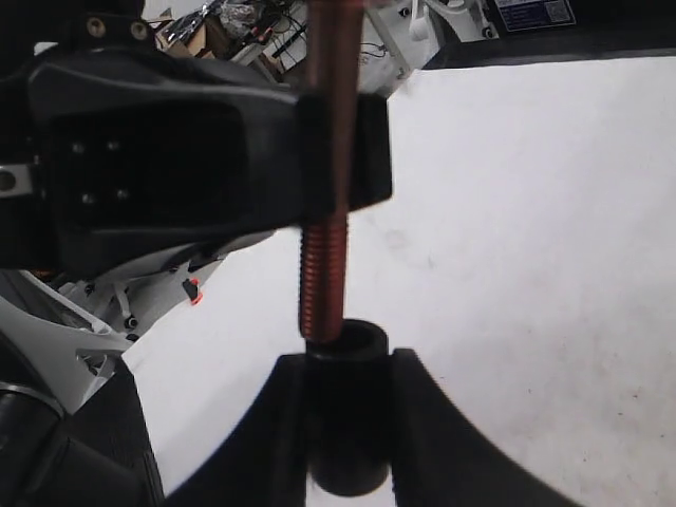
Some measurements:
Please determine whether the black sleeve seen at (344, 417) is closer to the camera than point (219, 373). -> Yes.
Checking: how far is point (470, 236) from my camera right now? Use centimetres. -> I'd estimate 45.6 centimetres.
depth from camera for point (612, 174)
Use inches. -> About 16.2 inches.
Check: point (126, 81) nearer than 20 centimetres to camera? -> Yes.
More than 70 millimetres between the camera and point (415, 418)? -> Yes.
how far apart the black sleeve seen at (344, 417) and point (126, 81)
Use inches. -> Close to 3.2 inches.
